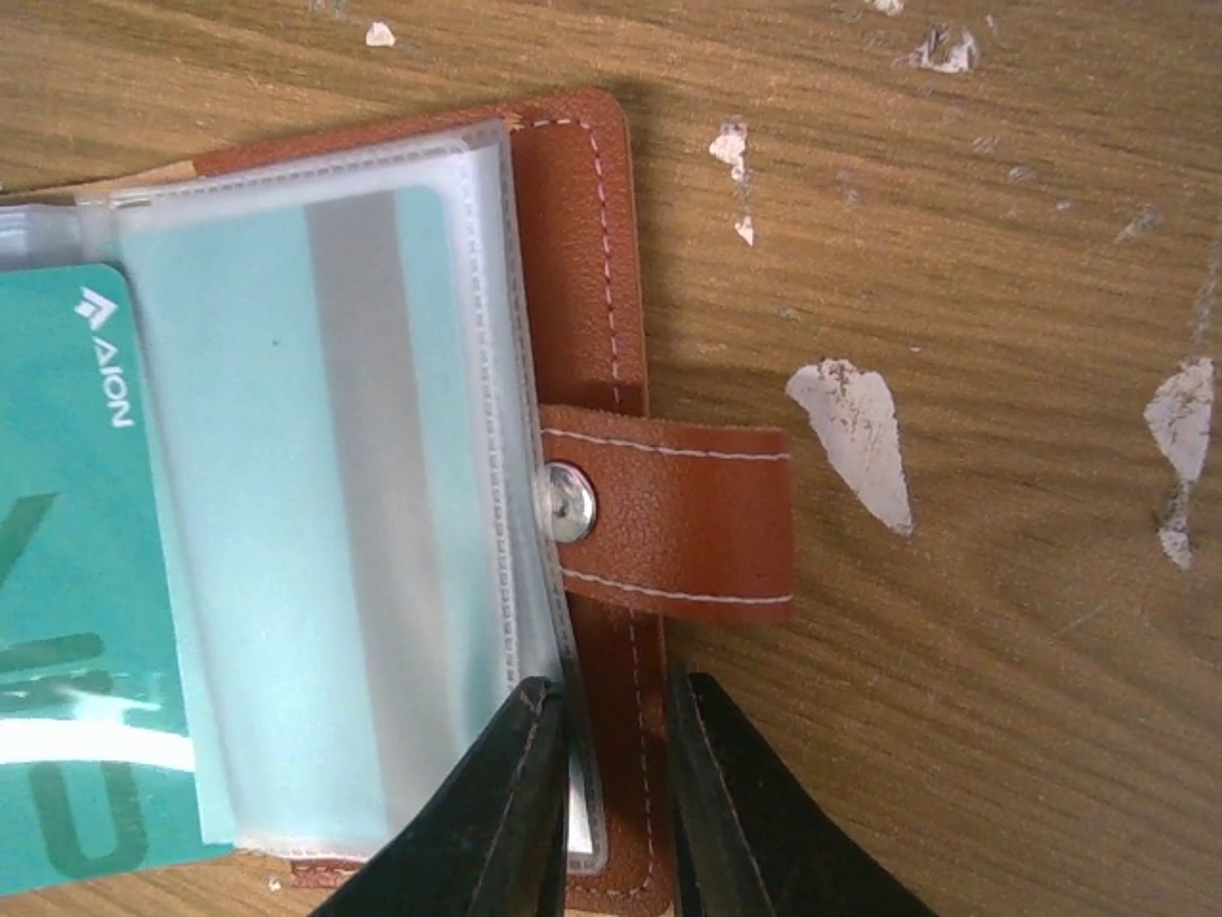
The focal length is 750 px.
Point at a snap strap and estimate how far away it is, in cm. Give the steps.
Position in the image: (680, 528)
Opposite edges: (655, 612), (677, 422)
Size in pixels = √((677 − 655)² + (612 − 422)²) = 191 px
True size ≈ 2.1 cm
Distance = focal length × true size ÷ size in pixels = 750 × 2.1 ÷ 191 = 8.2 cm
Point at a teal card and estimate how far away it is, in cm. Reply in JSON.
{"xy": [58, 574], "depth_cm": 10.1}
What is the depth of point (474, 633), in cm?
9.2
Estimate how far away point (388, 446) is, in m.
0.09
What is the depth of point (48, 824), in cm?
10.4
